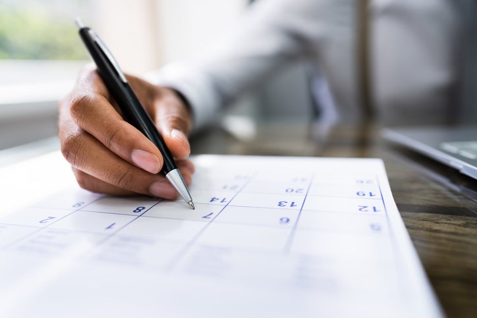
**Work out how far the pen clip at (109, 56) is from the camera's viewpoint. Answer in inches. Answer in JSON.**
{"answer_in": 10.9}

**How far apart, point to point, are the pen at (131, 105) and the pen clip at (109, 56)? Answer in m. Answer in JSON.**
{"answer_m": 0.047}

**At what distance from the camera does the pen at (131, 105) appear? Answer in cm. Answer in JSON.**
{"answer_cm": 25.0}

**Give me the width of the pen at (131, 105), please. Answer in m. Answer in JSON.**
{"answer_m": 0.011}

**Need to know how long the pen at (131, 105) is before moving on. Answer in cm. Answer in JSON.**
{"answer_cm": 12.8}

